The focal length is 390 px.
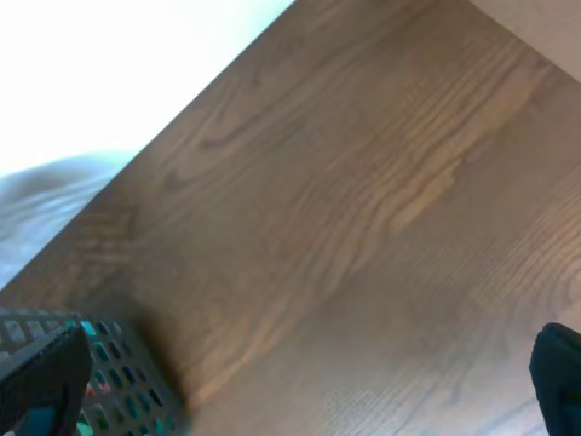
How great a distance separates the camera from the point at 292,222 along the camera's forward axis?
0.516 meters

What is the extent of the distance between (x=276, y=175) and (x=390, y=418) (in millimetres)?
329

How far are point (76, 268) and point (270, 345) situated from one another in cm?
33.8

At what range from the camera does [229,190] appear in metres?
0.556

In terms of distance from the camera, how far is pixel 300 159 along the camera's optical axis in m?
0.526

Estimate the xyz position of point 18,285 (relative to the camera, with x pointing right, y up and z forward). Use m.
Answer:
(-0.434, -0.108, 0.657)

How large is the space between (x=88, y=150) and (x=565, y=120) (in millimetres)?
605

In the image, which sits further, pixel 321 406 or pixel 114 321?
pixel 114 321

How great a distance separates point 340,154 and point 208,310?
0.272 metres

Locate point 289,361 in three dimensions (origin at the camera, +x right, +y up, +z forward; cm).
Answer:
(0.0, -17.7, 48.7)

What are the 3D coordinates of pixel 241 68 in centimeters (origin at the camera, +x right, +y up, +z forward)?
(-7.1, 22.0, 58.2)

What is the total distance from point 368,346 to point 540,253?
21.9cm

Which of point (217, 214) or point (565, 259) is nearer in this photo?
point (565, 259)

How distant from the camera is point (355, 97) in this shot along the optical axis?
1.684 feet

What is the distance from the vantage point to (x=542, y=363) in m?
0.087

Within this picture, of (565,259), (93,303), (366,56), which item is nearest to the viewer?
(565,259)

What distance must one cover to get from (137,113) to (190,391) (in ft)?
1.262

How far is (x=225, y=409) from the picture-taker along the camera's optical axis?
50.5 cm

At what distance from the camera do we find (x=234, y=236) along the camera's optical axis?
54.1 cm

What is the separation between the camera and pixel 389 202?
476 millimetres

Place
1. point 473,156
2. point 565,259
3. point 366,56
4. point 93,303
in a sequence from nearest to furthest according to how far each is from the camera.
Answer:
point 565,259 → point 473,156 → point 366,56 → point 93,303

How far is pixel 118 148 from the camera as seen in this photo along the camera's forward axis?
0.588 m
